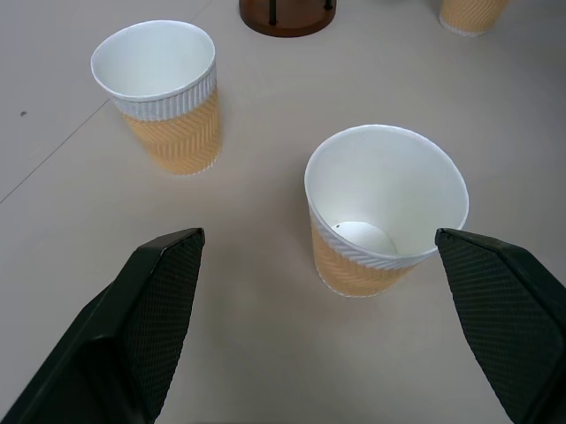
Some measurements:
depth at the spot at pixel [351, 87] (centimetres): 31.2
farther-by the spot at pixel [380, 341] vs the spot at pixel [551, 338] (centimetres): 14.5
camera-to-spot at pixel [163, 163] distance (centimetres): 24.7
farther of the spot at pixel [125, 314] and the spot at pixel [381, 165]: spot at pixel [381, 165]
the spot at pixel [3, 339] camera distance (centimetres): 21.4
point-to-point distance the spot at pixel [125, 314]–the spot at pixel [551, 338] (centimetres): 7.5
line length the spot at pixel [163, 163] to the spot at pixel [3, 339] (centimetres): 14.8
